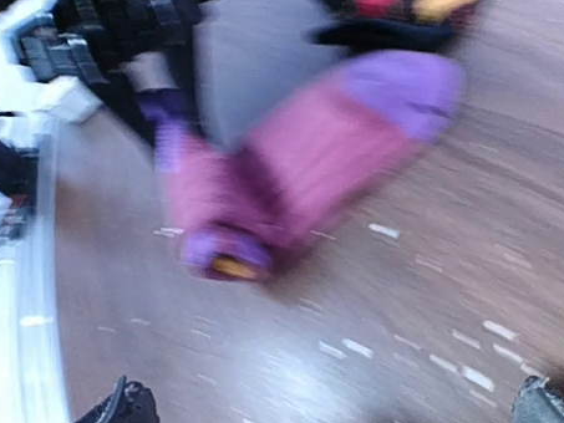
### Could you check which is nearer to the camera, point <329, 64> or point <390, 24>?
point <390, 24>

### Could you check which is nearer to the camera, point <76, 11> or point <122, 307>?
point <76, 11>

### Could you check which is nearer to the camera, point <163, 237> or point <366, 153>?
point <366, 153>

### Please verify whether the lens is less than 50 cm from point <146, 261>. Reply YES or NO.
YES

